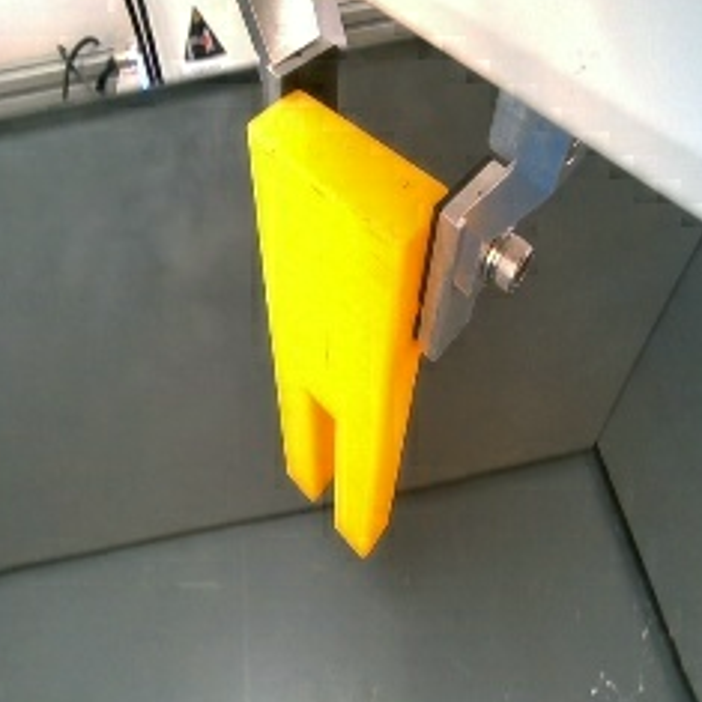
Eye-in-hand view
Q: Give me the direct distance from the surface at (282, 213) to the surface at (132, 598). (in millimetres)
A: 262 millimetres
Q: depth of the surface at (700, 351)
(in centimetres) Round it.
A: 29 centimetres
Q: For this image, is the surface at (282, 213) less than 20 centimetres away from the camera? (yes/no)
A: yes
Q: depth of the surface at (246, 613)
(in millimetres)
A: 298 millimetres
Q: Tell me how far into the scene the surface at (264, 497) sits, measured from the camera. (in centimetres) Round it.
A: 32 centimetres
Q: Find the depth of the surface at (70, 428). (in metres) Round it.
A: 0.30 metres
